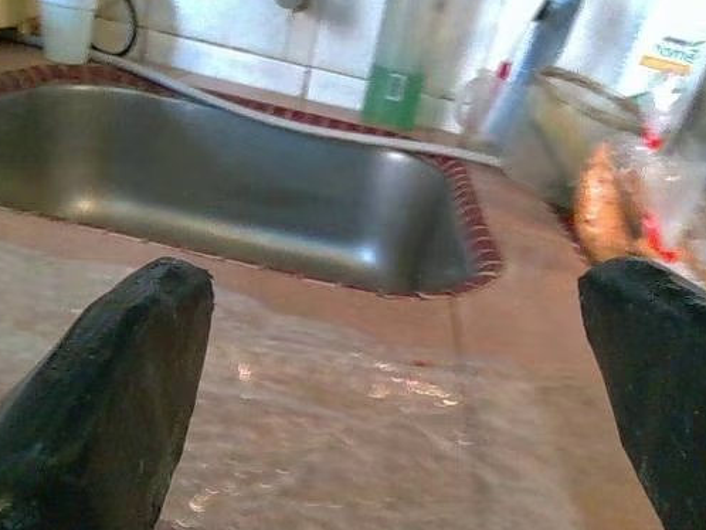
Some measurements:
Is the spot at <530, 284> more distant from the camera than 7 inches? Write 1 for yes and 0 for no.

1

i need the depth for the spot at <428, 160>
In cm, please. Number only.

54.1

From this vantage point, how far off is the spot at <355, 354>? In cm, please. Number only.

22.6

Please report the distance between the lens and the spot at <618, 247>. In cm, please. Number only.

39.8

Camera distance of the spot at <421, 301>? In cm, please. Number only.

28.0

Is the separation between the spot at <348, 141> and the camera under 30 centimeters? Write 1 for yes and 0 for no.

0

